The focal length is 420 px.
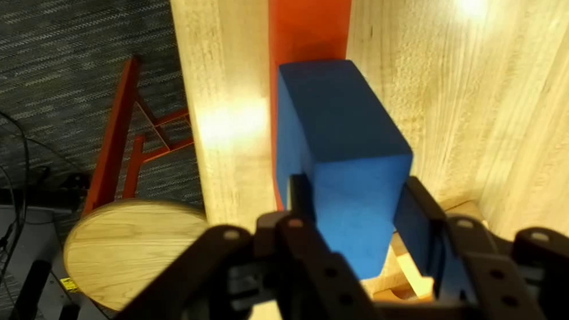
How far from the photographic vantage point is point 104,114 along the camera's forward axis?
53.49 inches

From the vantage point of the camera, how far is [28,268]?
1473mm

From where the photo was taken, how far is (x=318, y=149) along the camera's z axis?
0.147 meters

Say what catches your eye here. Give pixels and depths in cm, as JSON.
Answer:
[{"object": "orange block", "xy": [310, 14], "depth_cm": 20.2}, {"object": "blue block", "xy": [337, 108], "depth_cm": 16.8}]

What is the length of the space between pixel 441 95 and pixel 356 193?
15.9 centimetres

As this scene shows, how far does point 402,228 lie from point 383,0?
138mm

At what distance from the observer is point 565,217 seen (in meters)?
0.371

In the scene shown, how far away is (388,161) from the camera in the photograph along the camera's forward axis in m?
0.146

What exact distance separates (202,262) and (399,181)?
0.264 feet

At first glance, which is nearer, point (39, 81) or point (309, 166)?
point (309, 166)

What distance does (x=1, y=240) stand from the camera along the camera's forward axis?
1292mm

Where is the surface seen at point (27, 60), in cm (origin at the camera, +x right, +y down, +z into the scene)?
(-74.2, -28.9, 120.6)

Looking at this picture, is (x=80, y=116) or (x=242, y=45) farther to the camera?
(x=80, y=116)

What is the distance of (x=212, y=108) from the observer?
0.278 metres

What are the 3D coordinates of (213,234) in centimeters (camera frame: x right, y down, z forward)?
(-2.0, 2.0, 11.6)

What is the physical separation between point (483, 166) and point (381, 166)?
0.695ft

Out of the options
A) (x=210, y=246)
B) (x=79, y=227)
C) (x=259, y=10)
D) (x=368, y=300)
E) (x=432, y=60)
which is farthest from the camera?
(x=79, y=227)

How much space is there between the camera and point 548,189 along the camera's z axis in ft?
1.138
